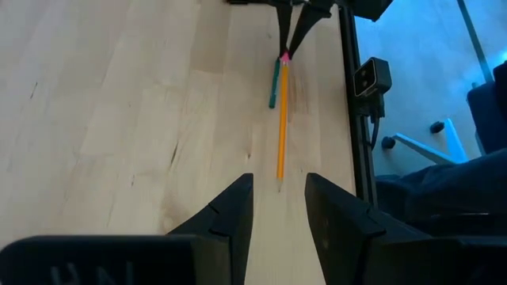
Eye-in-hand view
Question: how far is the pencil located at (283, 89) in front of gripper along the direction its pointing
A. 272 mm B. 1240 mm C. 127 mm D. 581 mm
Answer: A

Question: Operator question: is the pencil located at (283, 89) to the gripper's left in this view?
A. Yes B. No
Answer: B

